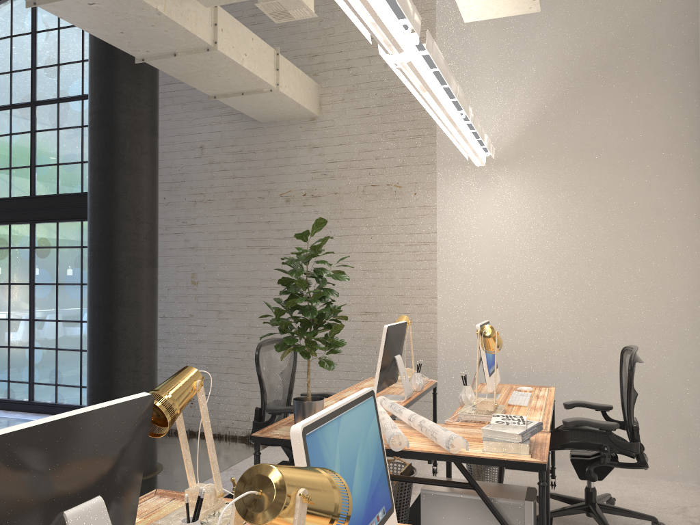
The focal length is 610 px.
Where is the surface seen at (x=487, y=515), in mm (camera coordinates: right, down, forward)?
(653, 1152, 2871)

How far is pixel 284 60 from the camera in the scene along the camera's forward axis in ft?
15.9

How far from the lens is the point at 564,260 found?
4.81m

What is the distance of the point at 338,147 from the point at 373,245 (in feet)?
3.12

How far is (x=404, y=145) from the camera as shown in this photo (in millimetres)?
5265

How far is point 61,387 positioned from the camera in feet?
22.7

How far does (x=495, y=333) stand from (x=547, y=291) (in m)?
1.67

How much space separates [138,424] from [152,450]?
11.7 feet

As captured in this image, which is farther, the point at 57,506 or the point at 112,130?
the point at 112,130

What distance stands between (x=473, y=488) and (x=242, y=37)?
3273 mm

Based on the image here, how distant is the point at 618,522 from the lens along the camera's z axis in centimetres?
375

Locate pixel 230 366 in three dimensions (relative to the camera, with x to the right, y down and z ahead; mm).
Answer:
(-1145, 911, 5819)

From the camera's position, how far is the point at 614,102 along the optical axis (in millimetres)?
4696

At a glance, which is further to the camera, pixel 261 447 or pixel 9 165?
pixel 9 165

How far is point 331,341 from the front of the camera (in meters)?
3.02

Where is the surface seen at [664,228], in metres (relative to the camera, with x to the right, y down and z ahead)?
(2.37, -0.33, 4.56)

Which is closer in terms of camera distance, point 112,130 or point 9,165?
point 112,130

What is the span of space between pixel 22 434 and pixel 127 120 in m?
3.88

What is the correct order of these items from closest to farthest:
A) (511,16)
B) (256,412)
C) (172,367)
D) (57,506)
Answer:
(57,506), (256,412), (511,16), (172,367)

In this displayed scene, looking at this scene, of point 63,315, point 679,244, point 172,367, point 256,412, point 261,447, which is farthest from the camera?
point 63,315

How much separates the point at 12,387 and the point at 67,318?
1171 millimetres

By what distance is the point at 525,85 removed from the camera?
16.2ft

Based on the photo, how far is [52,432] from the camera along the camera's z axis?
1.25 meters
